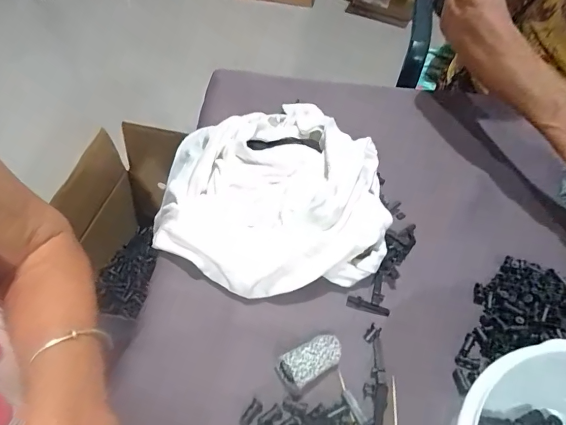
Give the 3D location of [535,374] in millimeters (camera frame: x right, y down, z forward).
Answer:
(158, 101, 241)

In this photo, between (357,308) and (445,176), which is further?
(445,176)

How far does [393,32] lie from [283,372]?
73.62 inches

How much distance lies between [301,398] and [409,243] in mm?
171

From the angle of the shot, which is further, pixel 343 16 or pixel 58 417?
pixel 343 16

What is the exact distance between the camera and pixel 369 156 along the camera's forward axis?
1.256 feet

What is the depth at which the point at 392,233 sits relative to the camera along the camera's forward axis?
14.40 inches

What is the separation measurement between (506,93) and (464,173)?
89mm

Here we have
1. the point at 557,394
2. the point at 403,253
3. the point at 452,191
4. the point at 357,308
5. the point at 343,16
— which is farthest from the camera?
the point at 343,16

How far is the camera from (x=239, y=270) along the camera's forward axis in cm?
31.7

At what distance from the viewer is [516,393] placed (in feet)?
0.866

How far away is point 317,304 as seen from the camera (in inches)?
12.77

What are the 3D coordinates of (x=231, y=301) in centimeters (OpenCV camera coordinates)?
(-4.1, 7.2, 32.4)

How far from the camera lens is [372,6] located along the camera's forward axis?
1774 millimetres

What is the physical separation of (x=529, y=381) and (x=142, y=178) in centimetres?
77.0

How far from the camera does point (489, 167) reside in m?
0.437

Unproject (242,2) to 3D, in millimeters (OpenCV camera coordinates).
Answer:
(-232, -1206, 2298)

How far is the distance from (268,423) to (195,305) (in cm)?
10.6

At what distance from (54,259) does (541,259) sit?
41.1 centimetres

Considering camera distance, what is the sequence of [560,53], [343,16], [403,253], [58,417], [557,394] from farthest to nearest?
[343,16], [560,53], [403,253], [557,394], [58,417]

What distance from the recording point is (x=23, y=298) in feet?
0.946

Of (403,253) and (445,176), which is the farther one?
(445,176)

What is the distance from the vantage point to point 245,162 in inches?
14.98
